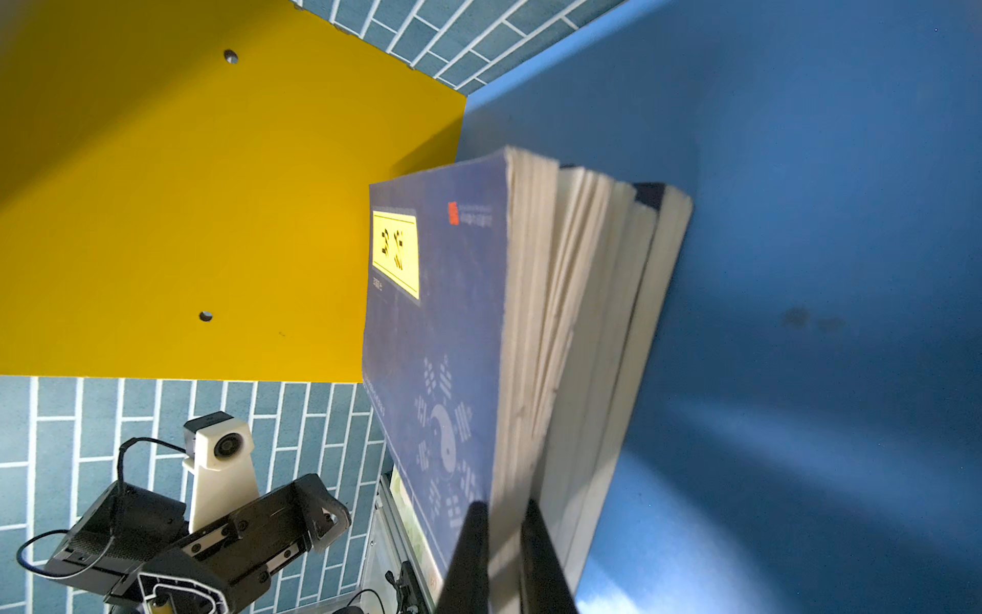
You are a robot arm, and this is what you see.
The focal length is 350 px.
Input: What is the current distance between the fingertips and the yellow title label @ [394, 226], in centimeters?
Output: 13.1 centimeters
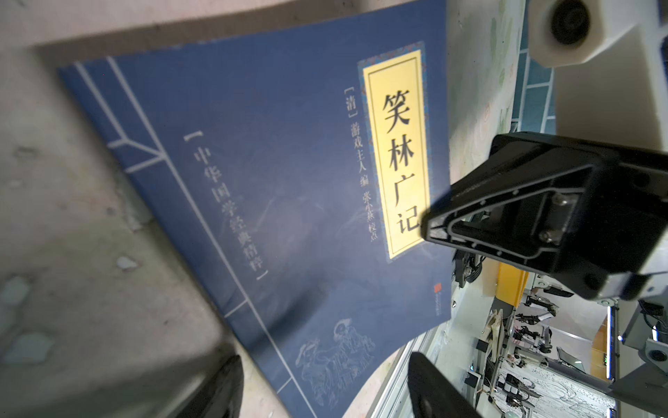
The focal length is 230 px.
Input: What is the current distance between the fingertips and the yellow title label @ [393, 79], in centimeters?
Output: 11.0 centimeters
